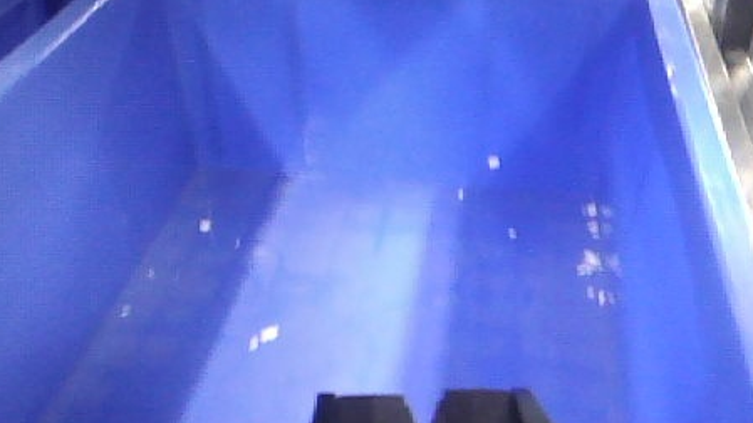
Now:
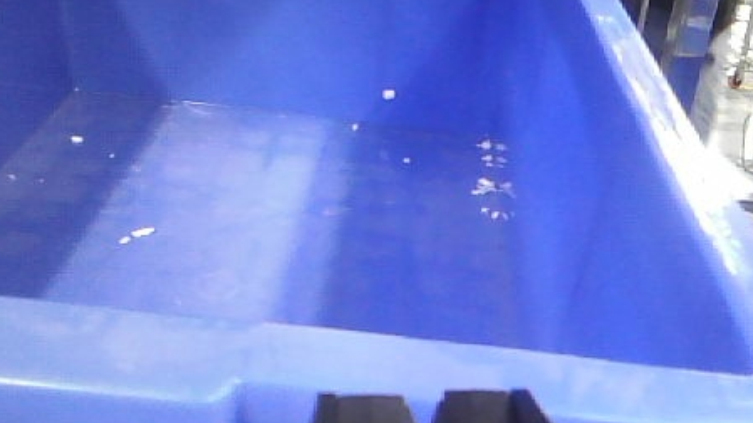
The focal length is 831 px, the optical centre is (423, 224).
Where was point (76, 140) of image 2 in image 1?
[204, 227]
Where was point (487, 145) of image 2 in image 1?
[592, 209]
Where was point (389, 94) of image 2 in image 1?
[494, 163]
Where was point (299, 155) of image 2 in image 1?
[408, 234]
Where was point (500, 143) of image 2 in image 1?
[606, 207]
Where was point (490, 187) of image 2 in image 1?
[596, 265]
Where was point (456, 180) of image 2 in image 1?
[562, 256]
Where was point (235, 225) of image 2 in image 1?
[352, 321]
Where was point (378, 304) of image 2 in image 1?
hidden
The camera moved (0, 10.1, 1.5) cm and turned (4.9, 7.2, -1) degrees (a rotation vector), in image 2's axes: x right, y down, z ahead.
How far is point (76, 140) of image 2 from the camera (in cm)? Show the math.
Match in image 1: (204, 227)
Lens distortion: small
Corrected for the turn = (204, 227) rotated by (-4.9, -7.2, 1) degrees = (86, 295)
Disparity in y = 295 − 140 = 155 px
Pixels from centre = 295 − 224 = 71 px
Depth = (focal length × move down − pixels from centre × move ahead) / disparity = (831 × 10.1 − 71 × 1.5) / 155 = (8393.1 − 106.5) / 155 = 8286.6 / 155 = 53.5 cm
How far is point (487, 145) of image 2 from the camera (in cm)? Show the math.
Match in image 1: (592, 209)
Lens distortion: small
Corrected for the turn = (592, 209) rotated by (-4.9, -7.2, 1) degrees = (485, 282)
Disparity in y = 282 − 145 = 137 px
Pixels from centre = 282 − 224 = 58 px
Depth = (focal length × move down − pixels from centre × move ahead) / disparity = (831 × 10.1 − 58 × 1.5) / 137 = (8393.1 − 87) / 137 = 8306.1 / 137 = 60.6 cm
